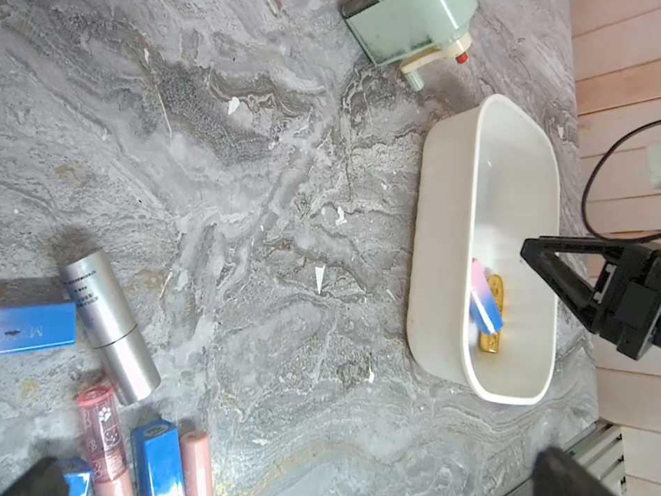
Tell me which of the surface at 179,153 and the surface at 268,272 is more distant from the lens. The surface at 268,272, by depth.
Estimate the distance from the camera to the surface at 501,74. It's roughly 559 millimeters from the lens.
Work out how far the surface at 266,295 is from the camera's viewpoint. I'd estimate 314 millimeters.
